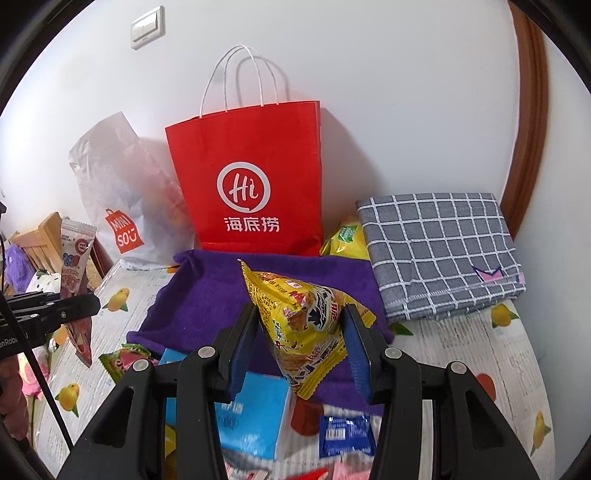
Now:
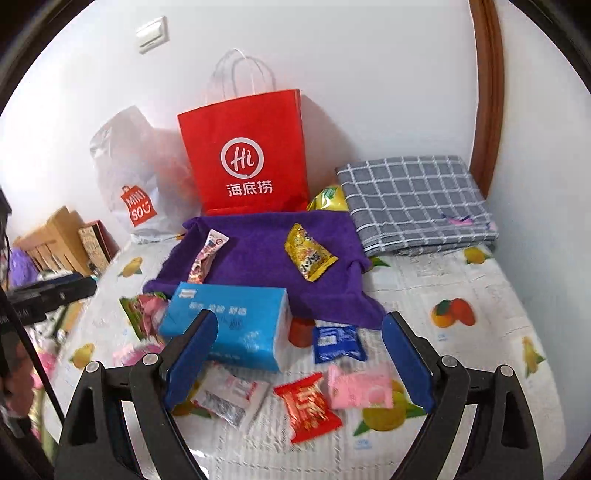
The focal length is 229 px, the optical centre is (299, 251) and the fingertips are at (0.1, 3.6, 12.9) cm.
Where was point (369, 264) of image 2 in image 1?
[392, 336]
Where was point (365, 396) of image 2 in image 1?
out of view
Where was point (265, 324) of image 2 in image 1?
[265, 426]
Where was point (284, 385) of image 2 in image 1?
[284, 478]
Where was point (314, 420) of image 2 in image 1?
out of view
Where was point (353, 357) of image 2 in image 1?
[363, 452]
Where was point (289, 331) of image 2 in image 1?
[292, 417]
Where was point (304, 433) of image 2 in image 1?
out of view
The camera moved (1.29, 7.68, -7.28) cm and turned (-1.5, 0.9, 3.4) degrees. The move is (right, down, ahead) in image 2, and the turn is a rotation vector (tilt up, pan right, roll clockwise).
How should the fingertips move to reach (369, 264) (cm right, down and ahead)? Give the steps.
In image 1: (392, 336)
Lens distortion: too large to triangulate
Depth by eye ~ 32.4 cm
Right of the camera ~ 10.3 cm
Down from the camera ~ 1.9 cm
From the fingertips = (right, down, depth) - fingertips = (10.3, 1.9, 32.4) - (0.1, 3.6, 12.9) = (10.2, -1.7, 19.5) cm
Between the fingers? no
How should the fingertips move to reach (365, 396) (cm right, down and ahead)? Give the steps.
In image 1: out of view, so can't triangulate
Depth by eye ~ 19.4 cm
Right of the camera ~ 6.7 cm
Down from the camera ~ 14.9 cm
From the fingertips = (right, down, depth) - fingertips = (6.7, 14.9, 19.4) - (0.1, 3.6, 12.9) = (6.6, 11.3, 6.5) cm
Between the fingers? no
